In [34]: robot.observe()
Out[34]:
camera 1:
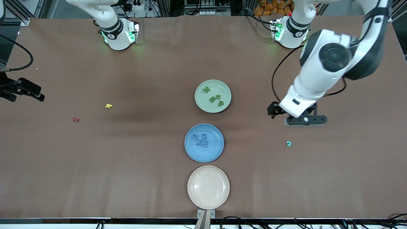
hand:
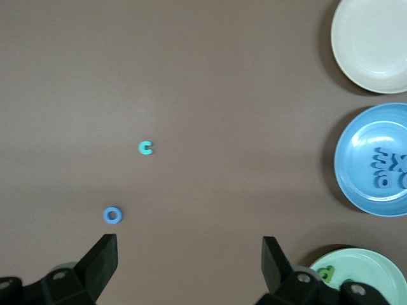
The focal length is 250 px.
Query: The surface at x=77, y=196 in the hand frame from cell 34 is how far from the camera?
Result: Looks like 46.5 cm.
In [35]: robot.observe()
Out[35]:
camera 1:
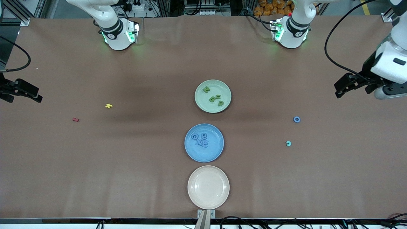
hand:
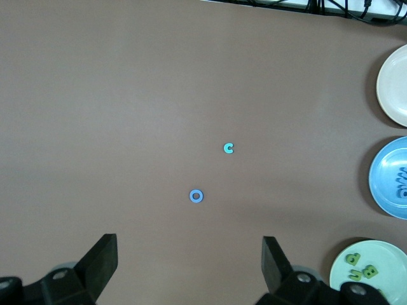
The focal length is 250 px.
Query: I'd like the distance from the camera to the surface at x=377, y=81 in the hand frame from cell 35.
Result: The depth is 57.2 cm.
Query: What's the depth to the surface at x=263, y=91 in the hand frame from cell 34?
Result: 44.3 cm, roughly.
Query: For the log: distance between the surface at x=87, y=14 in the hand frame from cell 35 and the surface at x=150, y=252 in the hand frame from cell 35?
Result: Approximately 62.2 cm.
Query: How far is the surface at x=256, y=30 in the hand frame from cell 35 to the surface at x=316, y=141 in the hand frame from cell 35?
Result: Around 30.6 cm.
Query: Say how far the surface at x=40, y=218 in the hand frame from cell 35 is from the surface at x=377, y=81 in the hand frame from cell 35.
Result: Estimated: 90.4 cm.
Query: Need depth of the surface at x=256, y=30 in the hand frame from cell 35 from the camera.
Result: About 59.6 cm.
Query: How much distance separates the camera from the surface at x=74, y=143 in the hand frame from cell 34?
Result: 45.8 cm from the camera.
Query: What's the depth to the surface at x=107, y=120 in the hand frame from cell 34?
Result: The depth is 45.4 cm.
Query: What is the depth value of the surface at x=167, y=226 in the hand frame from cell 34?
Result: It's roughly 46.5 cm from the lens.
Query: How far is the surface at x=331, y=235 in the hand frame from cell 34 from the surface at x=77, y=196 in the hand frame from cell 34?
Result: That's roughly 48.4 cm.
